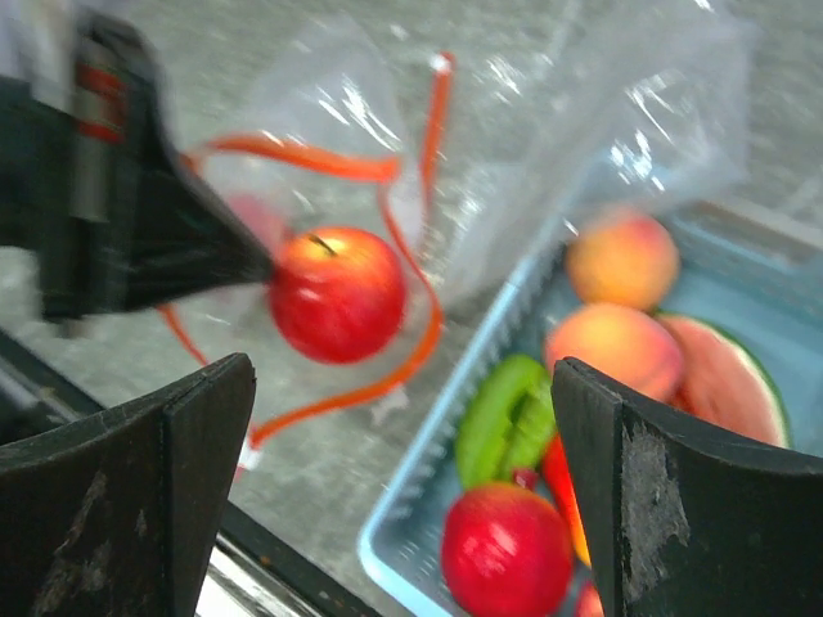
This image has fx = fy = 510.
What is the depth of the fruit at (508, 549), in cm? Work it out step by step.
Actual size: about 7.0 cm
Edges: (441, 549), (571, 549)
Size in the image = 571 - 441 = 130 px
Distance = focal length * actual size / size in the image = 510 * 7.0 / 130 = 27.5 cm
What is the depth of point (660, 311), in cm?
36.3
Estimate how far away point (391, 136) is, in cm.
45.3
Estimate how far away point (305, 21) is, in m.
0.513
